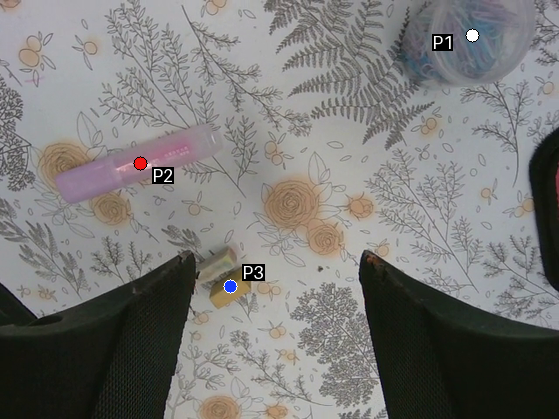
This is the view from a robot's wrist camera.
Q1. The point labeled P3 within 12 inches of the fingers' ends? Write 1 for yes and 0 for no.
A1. 1

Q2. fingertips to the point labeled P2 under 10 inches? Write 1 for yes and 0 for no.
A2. 1

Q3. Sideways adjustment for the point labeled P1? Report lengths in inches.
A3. Looks like 4.7 inches to the right.

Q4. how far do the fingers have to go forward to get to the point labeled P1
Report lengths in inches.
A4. 5.5 inches more.

